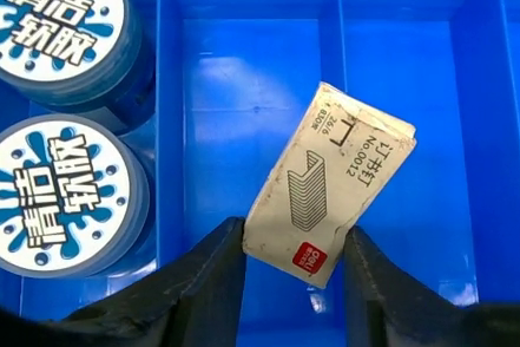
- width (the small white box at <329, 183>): 2.9cm
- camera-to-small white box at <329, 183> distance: 13.3cm
